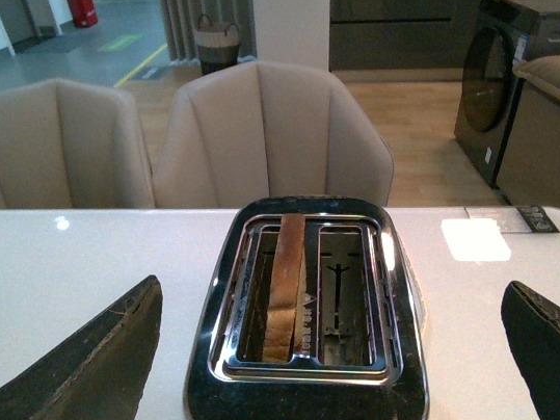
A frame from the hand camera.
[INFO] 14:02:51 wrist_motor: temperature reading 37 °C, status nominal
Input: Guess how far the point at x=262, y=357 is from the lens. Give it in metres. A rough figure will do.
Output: 0.29
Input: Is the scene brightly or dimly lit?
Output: Brightly lit.
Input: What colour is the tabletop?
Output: The tabletop is white.
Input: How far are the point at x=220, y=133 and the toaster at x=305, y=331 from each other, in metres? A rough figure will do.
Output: 0.65
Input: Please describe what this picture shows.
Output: A toaster with a slice of bread in one of its slots stands on a white table, with upholstered chairs behind it and two dark gripper fingers at the sides of the view.
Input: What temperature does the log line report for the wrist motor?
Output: 37 °C.
